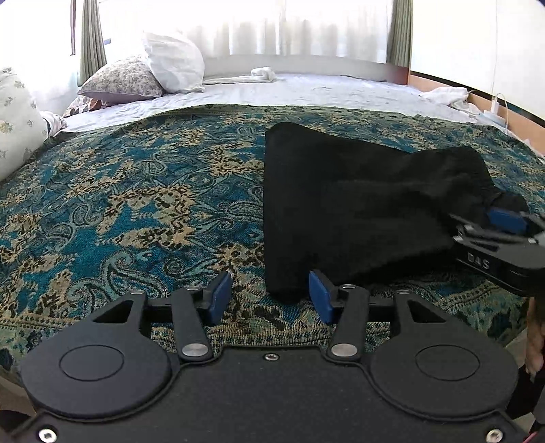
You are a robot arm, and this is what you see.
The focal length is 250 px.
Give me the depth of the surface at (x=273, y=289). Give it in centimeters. 16.6
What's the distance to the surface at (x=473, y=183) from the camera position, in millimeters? 246
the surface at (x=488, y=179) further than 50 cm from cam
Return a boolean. False
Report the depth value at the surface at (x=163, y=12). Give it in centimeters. 117.3
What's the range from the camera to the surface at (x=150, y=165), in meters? 0.339
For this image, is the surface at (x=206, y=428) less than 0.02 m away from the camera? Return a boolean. False
